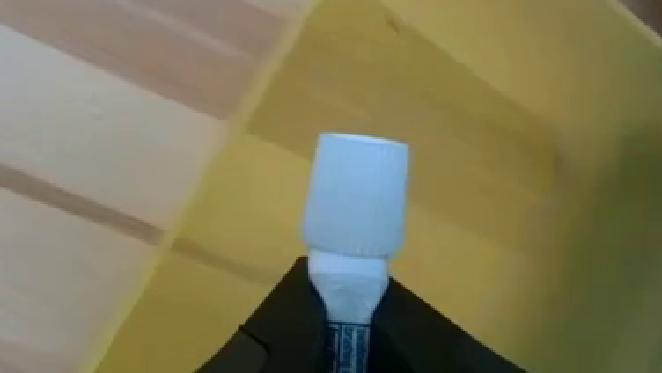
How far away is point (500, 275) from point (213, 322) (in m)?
0.10

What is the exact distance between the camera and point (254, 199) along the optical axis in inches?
6.92

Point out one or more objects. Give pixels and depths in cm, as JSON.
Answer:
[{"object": "small white tube", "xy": [347, 219], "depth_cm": 8.9}, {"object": "yellow tray", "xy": [546, 131], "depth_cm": 20.2}]

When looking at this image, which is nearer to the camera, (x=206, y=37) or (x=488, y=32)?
(x=206, y=37)

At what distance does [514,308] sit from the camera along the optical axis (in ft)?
0.68

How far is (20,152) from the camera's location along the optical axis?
0.15m

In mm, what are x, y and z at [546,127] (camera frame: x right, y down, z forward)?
(73, -20, 202)

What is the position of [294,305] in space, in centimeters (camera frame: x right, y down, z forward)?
(-0.5, 1.7, 8.3)

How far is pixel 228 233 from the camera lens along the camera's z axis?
0.575ft

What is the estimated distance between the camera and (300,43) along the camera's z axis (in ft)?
0.57

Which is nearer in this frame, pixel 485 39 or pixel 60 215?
pixel 60 215

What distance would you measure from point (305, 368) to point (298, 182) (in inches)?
4.61

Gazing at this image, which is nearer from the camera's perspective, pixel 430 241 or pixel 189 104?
pixel 189 104

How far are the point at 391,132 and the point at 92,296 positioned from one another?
0.11 metres

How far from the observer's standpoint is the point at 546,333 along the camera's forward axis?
0.20 metres

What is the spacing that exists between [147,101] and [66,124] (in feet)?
0.08

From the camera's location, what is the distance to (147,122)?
16.3cm

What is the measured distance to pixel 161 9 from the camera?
0.523 feet
